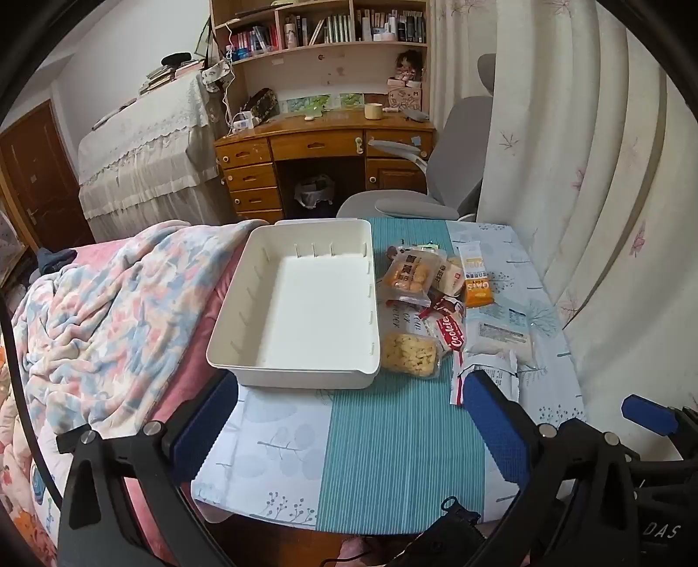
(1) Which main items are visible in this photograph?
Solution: A white bin, snack packets, a table, a bed, a chair, a desk, books and curtains.
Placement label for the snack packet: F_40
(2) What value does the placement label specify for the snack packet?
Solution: F_40
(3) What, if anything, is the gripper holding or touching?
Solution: The gripper does not appear to be holding or touching anything.
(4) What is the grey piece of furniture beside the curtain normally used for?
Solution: It is normally used for sitting on.
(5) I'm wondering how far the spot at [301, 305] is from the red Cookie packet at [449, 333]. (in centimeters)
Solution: 27.3 cm
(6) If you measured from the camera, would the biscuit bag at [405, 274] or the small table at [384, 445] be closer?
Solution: The small table
